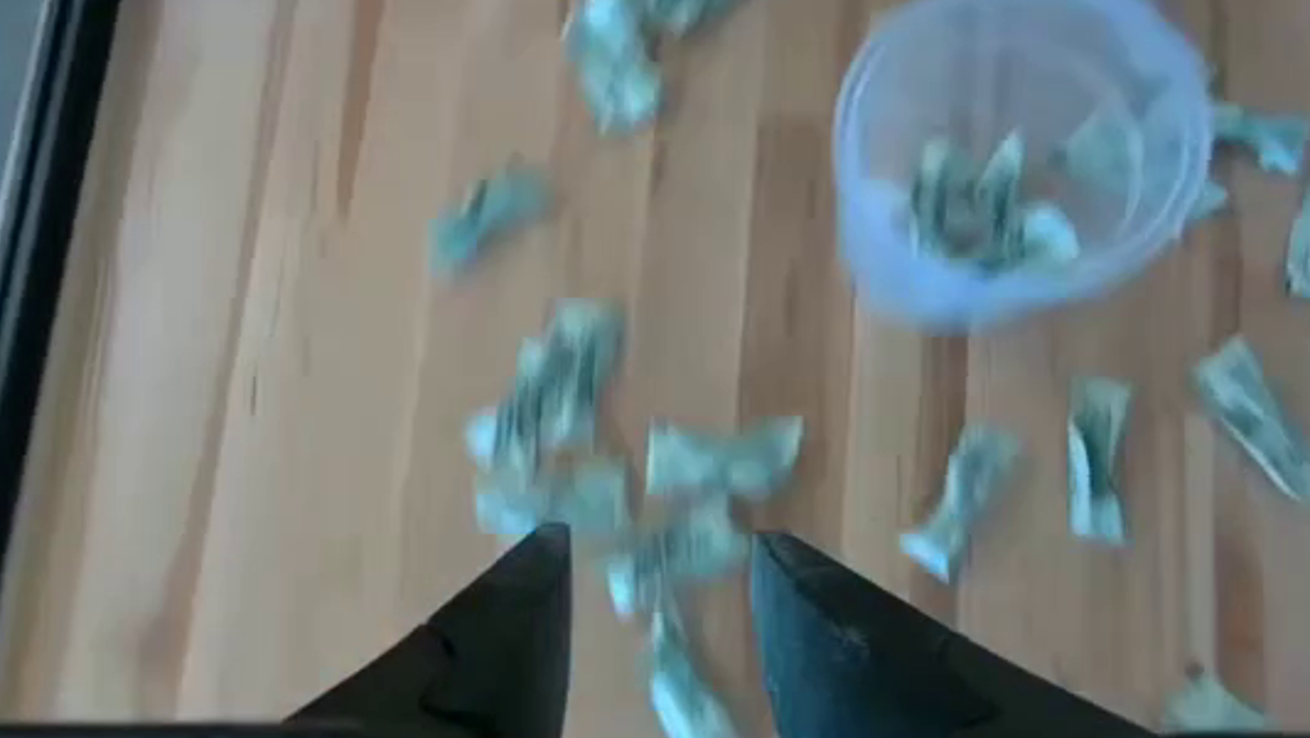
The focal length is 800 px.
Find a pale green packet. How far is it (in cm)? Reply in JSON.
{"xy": [1099, 409], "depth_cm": 29.7}
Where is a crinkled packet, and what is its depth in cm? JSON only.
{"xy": [1296, 463], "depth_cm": 28.7}
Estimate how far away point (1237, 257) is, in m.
0.303
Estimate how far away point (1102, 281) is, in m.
0.301
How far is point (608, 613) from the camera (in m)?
0.316
